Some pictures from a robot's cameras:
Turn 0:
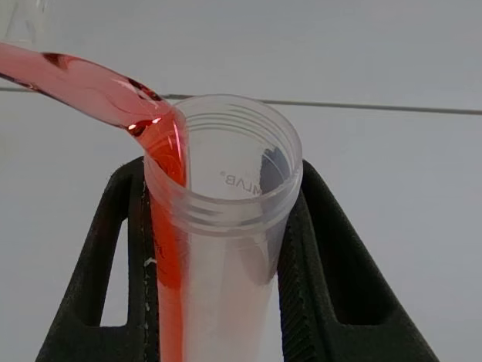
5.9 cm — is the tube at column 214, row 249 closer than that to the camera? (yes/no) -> No
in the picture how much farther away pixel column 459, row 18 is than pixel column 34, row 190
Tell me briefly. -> Approximately 13.1 cm.
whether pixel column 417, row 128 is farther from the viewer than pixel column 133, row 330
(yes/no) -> Yes
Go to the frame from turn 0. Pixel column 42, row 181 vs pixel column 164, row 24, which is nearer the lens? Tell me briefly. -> Closer: pixel column 42, row 181
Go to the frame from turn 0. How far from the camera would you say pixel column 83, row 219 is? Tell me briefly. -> 35.1 cm.
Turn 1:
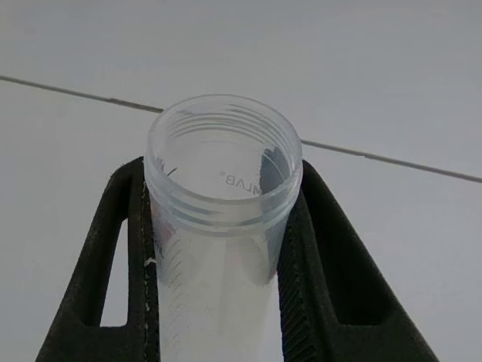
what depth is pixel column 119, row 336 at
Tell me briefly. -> Roughly 11.0 cm from the viewpoint.
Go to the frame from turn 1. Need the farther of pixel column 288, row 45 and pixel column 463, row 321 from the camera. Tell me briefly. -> Pixel column 288, row 45 is deeper.
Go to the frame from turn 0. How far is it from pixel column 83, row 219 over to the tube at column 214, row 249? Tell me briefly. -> Approximately 23.2 cm.
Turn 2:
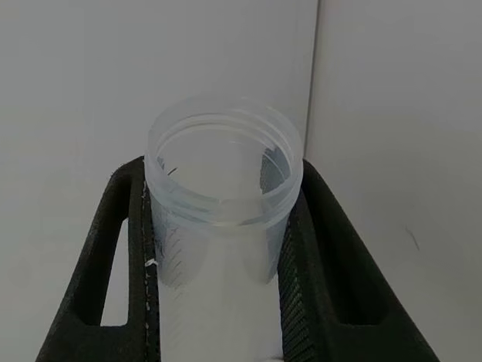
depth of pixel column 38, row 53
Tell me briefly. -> I'd estimate 28.0 cm.
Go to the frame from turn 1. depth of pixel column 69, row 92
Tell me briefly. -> Approximately 39.9 cm.
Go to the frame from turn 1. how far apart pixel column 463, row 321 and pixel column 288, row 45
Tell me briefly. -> Roughly 28.2 cm in a straight line.
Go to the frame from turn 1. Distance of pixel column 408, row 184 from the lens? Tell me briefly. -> Depth: 45.4 cm.
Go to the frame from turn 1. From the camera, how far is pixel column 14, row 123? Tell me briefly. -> 36.9 cm from the camera.
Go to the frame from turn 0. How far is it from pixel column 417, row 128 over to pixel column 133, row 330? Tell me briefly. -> Just about 36.2 cm.
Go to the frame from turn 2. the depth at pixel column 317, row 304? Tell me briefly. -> Somewhere near 12.0 cm.
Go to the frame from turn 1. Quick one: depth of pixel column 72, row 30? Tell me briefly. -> Maybe 43.1 cm.
